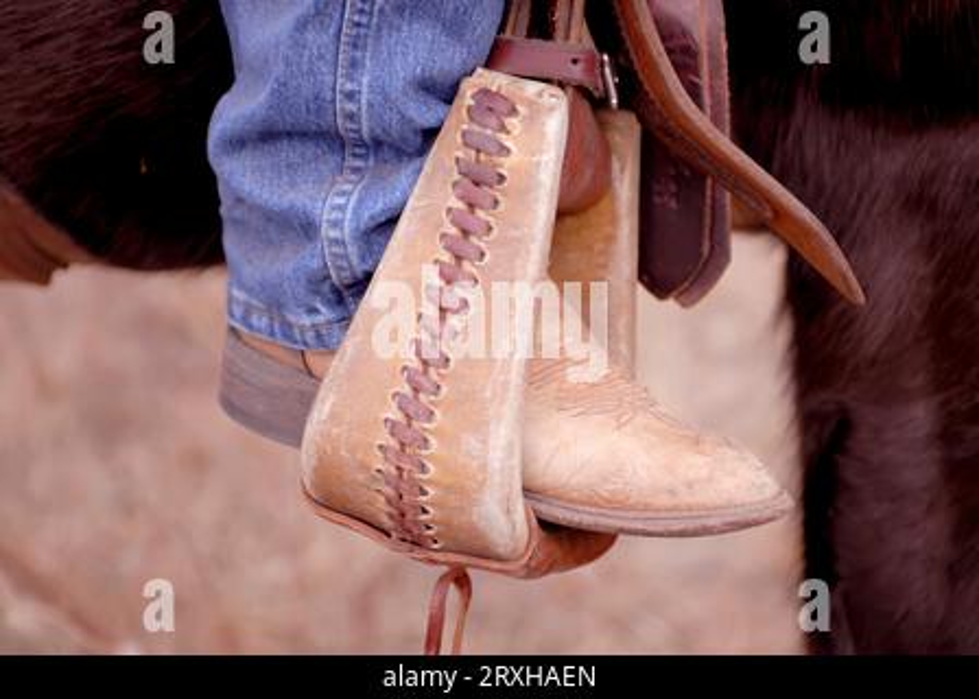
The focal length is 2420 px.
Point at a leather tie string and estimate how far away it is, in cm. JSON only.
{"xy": [440, 610], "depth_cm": 122.8}
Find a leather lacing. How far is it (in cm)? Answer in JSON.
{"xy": [449, 306], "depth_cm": 116.3}
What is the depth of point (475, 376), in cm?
116.7
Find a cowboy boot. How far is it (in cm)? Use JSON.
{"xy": [599, 433], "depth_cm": 121.2}
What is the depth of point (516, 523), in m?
1.180
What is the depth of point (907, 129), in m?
1.364
